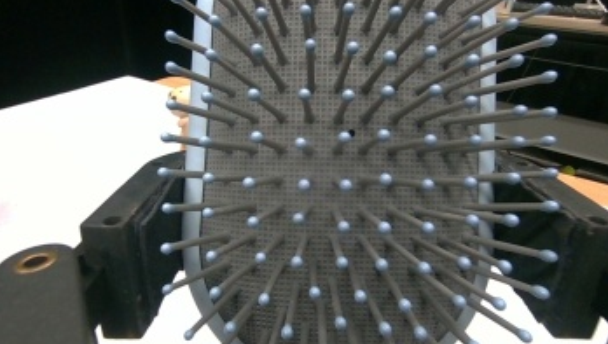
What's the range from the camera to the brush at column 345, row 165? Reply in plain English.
Estimated at 8.4 centimetres.
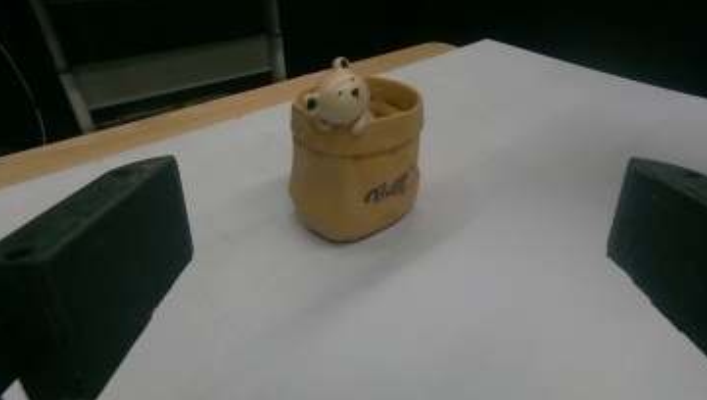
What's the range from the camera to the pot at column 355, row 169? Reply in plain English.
Estimated at 23.1 centimetres.
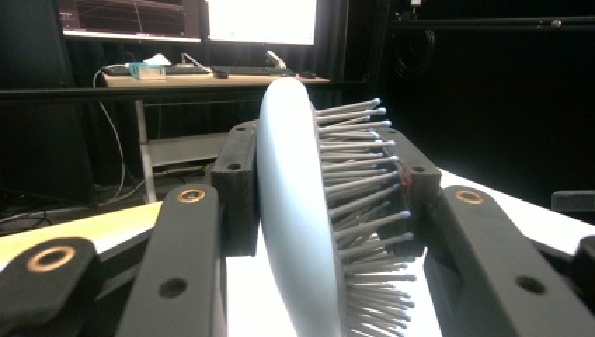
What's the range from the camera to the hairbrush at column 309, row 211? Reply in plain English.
Estimated at 7.7 centimetres.
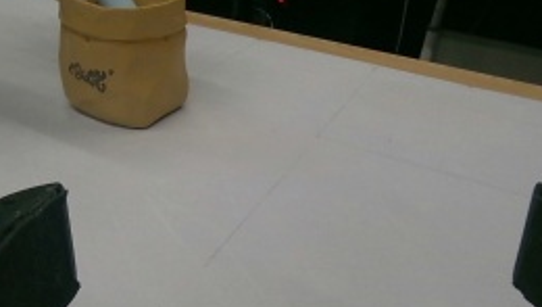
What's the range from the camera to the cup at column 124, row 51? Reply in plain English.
Estimated at 26.5 centimetres.
